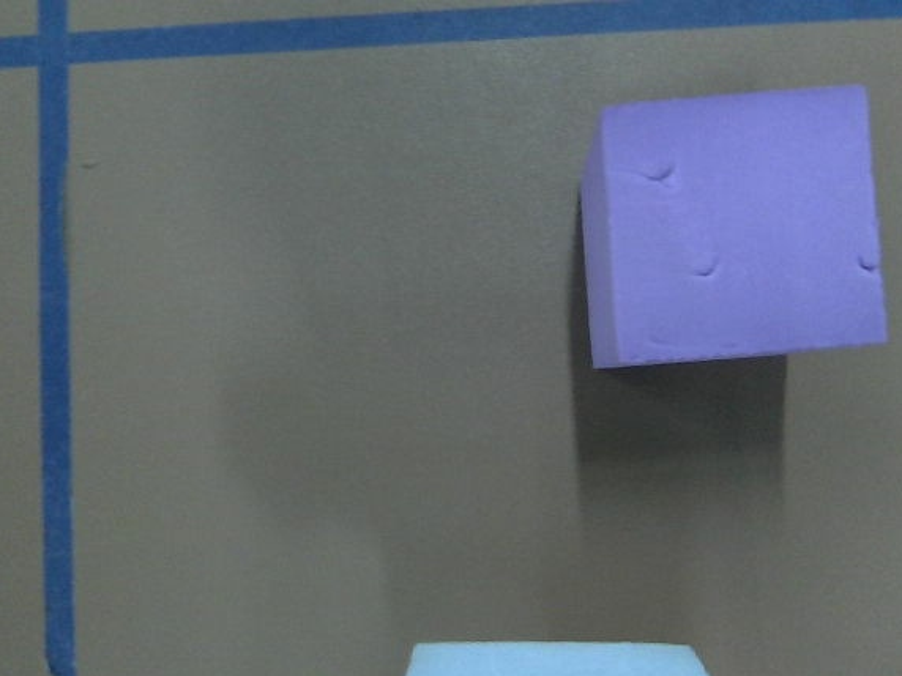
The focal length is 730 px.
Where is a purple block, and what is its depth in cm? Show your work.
Location: (732, 245)
Edge pixels: (719, 97), (740, 356)
Apparent size = √((740 − 719)² + (356 − 97)²) = 260 px
Physical size ≈ 5.8 cm
Distance from the camera = focal length × physical size / apparent size = 730 × 5.8 / 260 = 16.3 cm
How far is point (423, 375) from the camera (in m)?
0.224
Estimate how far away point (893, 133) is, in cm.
22.2
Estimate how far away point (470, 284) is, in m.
0.224
